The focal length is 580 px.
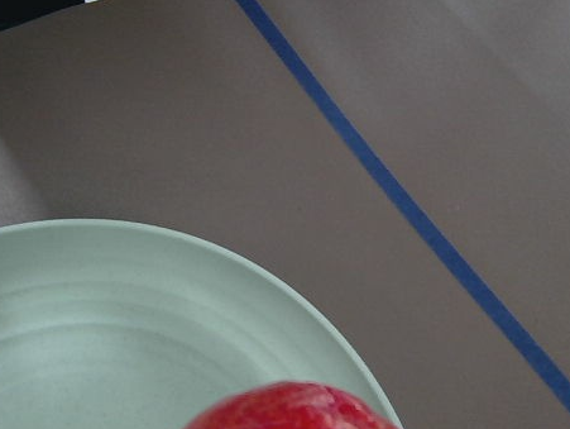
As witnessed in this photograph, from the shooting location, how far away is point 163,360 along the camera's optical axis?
21.6 cm

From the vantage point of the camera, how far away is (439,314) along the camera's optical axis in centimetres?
25.7

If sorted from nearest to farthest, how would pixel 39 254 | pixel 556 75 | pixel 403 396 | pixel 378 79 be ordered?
1. pixel 39 254
2. pixel 403 396
3. pixel 378 79
4. pixel 556 75

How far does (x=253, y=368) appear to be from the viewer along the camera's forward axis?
217 mm

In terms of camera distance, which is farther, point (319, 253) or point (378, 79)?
point (378, 79)

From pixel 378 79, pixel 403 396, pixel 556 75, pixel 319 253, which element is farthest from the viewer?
pixel 556 75

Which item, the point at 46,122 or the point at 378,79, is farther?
the point at 378,79

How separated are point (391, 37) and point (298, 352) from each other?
201mm

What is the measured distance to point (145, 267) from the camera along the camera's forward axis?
8.59 inches

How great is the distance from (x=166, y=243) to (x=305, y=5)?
18.3cm

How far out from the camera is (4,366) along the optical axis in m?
0.202

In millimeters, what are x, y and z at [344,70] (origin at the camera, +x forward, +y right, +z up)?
(316, 32, 77)

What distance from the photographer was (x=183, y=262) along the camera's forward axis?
0.715ft

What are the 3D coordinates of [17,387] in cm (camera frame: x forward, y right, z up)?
(20.0, -9.5, -6.1)

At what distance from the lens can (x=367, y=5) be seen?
0.344 metres

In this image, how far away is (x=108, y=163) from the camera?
25.7cm

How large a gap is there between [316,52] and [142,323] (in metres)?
0.178

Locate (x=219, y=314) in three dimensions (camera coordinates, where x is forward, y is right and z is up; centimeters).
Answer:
(22.0, -2.5, -3.8)

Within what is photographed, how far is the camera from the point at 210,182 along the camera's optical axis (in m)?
0.264

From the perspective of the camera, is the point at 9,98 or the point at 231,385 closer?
the point at 231,385

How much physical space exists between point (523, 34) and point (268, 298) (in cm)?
25.0

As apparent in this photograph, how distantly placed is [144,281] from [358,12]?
8.26 inches

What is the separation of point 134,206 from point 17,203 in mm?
49
